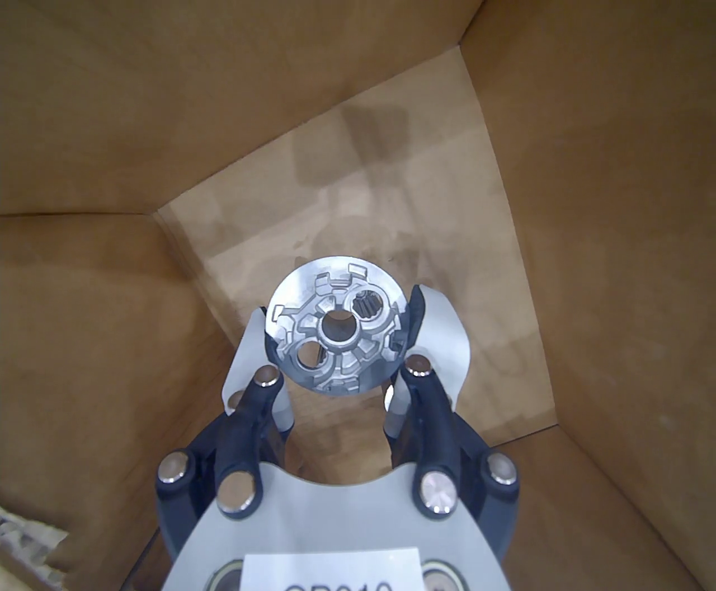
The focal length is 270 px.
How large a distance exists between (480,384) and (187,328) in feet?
0.744

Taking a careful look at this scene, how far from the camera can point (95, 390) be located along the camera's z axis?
12.2 cm

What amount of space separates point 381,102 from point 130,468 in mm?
240

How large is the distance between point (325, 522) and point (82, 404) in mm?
133

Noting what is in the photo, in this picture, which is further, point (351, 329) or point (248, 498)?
point (351, 329)

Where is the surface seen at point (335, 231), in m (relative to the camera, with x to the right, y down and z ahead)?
(-0.014, -0.042, 0.184)

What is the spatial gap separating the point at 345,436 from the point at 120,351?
177 millimetres

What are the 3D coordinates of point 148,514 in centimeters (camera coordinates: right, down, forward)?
(-10.1, 10.6, 12.4)

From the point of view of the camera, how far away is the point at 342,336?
0.113m

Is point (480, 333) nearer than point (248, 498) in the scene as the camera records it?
No

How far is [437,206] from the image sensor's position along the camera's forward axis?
0.177 m

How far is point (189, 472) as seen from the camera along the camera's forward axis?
0.068 meters

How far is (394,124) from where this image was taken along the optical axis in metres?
0.162

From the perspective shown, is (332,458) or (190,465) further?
(332,458)

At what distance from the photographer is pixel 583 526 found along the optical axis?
0.157 m

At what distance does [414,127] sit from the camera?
6.40 inches

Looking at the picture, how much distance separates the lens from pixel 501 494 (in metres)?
0.064

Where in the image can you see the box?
[112, 112]
